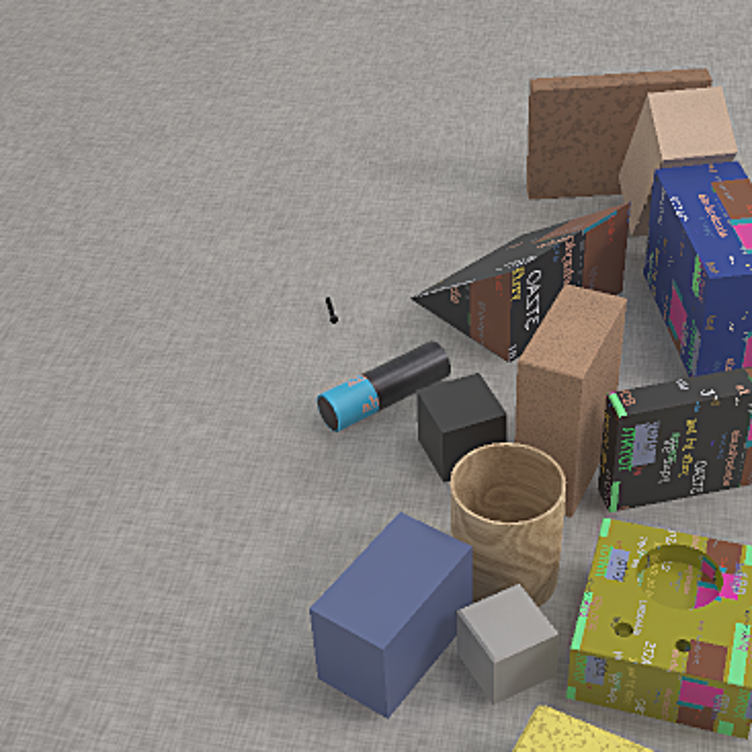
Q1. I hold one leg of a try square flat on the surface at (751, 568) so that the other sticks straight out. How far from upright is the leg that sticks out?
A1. ~0 degrees

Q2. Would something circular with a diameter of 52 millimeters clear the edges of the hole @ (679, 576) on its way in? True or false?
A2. false

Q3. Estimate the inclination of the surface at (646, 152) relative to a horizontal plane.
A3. ~90 degrees

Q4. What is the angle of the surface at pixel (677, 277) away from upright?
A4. ~0 degrees

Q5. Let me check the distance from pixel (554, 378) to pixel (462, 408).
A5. ~73 millimeters

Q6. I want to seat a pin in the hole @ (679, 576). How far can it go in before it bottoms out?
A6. ~11 millimeters

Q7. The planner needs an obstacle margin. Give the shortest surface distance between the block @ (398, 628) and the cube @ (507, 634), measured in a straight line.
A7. ~5 millimeters

